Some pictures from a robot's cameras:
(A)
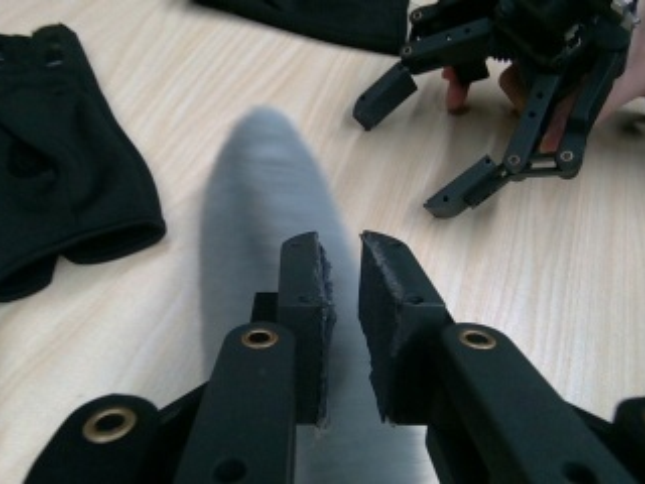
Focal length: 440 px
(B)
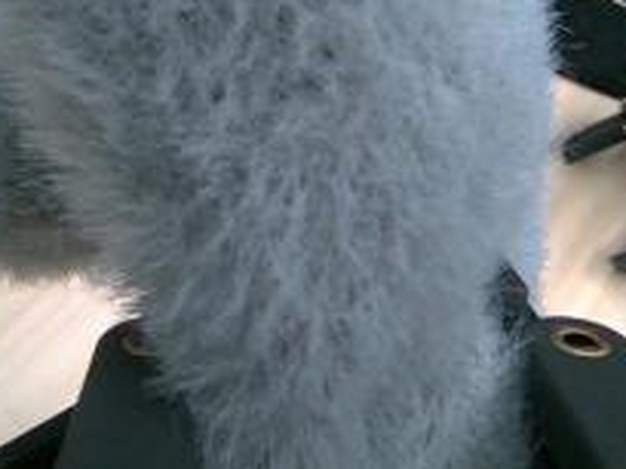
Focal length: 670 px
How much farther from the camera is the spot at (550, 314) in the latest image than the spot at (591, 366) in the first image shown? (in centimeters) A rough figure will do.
19
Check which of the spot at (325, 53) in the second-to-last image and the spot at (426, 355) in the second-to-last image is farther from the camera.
spot at (325, 53) in the second-to-last image
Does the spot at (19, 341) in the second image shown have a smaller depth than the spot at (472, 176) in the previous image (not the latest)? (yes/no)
no
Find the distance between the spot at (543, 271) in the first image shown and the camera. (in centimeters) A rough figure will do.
24
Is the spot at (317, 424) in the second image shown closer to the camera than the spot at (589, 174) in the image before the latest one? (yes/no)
yes
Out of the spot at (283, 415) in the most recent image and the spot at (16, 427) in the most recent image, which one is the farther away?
spot at (16, 427) in the most recent image
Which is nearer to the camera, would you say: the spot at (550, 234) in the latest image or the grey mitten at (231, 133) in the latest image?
grey mitten at (231, 133) in the latest image
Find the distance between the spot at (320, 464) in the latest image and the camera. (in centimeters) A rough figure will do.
7
